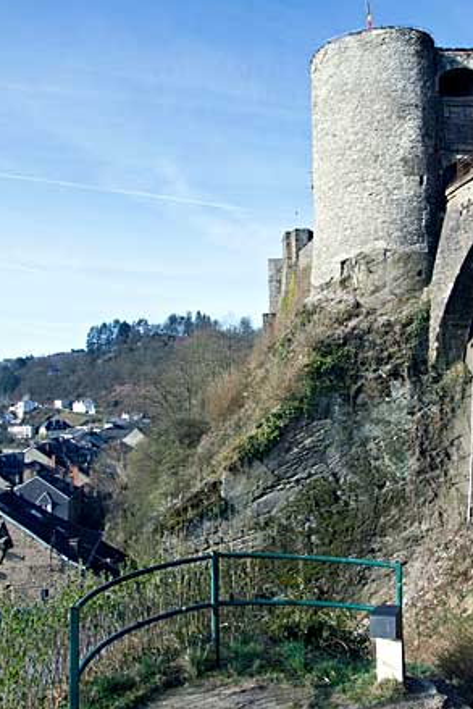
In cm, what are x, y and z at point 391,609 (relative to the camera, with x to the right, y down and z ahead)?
(115, 189, 479)

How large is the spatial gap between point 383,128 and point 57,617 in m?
13.8

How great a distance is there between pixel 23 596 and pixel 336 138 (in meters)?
13.4

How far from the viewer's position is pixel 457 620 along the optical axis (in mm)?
7816

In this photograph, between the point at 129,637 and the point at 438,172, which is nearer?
the point at 129,637

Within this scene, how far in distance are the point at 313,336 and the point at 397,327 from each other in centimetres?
198

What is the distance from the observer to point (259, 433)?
14.1 m

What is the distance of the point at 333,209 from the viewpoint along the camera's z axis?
53.9 feet

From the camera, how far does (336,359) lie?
1492 centimetres

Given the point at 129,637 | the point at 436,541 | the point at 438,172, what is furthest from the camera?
the point at 438,172

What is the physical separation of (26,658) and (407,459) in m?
10.9

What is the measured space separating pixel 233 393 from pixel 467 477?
26.2 feet

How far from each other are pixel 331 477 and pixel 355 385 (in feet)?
6.97

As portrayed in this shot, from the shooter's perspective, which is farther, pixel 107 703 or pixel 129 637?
pixel 129 637

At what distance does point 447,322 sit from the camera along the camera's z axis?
1440cm

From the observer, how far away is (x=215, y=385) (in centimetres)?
2203

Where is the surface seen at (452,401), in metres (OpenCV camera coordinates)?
(4.69, 1.02, 14.09)

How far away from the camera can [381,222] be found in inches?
617

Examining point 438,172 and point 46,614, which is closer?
point 46,614

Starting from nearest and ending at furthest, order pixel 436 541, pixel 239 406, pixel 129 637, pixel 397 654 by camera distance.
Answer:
pixel 397 654 → pixel 129 637 → pixel 436 541 → pixel 239 406

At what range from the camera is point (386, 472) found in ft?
45.9

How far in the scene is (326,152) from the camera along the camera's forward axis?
16542 millimetres

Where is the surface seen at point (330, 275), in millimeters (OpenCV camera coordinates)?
(2323, -1935, 16422)
